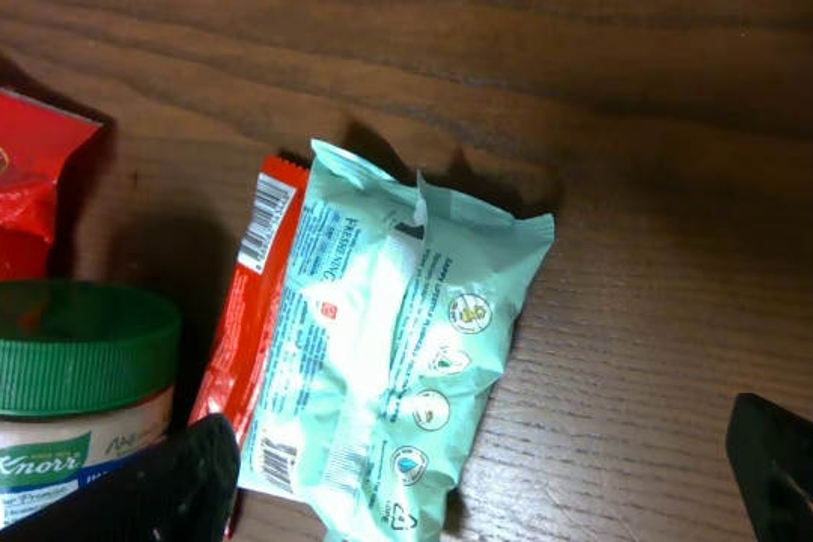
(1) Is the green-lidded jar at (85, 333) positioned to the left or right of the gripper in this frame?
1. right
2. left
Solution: 2
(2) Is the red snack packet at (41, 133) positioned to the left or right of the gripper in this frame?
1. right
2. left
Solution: 2
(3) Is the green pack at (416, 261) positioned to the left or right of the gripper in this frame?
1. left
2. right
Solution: 1
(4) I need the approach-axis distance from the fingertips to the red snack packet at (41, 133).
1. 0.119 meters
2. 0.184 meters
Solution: 1
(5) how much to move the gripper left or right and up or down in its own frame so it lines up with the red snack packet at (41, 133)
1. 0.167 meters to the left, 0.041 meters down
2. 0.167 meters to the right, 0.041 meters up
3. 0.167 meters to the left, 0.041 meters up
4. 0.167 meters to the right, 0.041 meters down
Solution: 3
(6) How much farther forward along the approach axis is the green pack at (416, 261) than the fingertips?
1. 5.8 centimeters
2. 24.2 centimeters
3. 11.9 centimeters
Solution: 1
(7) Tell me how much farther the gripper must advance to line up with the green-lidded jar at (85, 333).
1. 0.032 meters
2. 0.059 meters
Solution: 2
